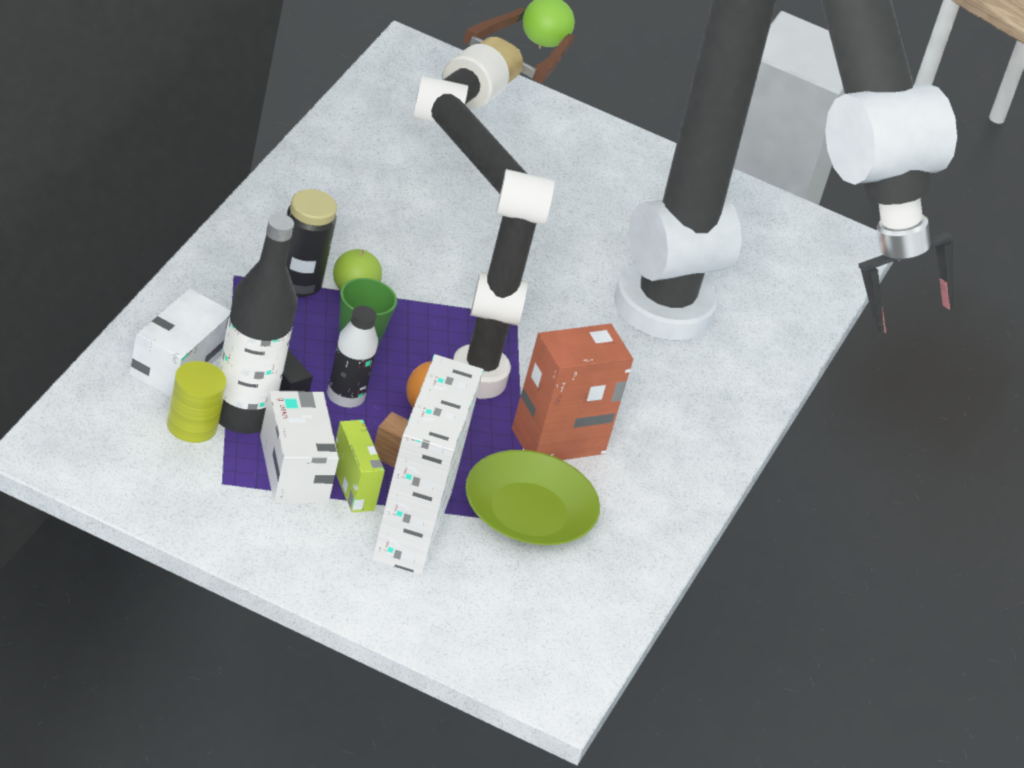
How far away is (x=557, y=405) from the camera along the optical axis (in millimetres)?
4163

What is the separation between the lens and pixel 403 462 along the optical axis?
12.903 ft

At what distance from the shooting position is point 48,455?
406.0cm

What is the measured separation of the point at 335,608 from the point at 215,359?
433mm

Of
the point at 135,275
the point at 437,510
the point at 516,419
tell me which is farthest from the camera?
the point at 135,275

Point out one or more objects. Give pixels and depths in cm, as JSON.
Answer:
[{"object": "plate", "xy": [533, 497], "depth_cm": 417.0}]

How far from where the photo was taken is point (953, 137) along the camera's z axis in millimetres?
3845

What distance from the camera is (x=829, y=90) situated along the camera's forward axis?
5528mm

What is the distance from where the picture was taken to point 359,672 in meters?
4.84

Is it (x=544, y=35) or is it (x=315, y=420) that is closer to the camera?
(x=315, y=420)

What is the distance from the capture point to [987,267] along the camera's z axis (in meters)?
5.86

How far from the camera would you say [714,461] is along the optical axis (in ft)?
14.09

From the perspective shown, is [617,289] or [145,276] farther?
[145,276]

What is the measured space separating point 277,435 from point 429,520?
223 mm

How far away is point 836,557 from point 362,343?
129.1 centimetres

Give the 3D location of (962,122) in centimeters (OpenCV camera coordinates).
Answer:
(80.9, -46.9, 617.0)

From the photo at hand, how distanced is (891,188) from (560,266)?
30.10 inches

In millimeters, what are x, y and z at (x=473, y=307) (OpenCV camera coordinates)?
(-47, -94, 4207)
